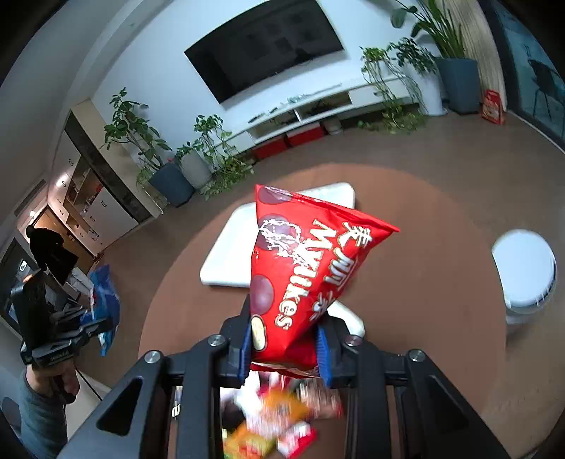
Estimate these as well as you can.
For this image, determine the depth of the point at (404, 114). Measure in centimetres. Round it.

about 134 centimetres

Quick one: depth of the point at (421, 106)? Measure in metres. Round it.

about 1.25 metres

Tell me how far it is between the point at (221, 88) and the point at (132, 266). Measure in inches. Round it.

about 87 inches

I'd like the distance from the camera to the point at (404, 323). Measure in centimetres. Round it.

about 19 centimetres

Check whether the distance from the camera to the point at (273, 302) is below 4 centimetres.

nope

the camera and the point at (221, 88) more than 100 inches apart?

nope

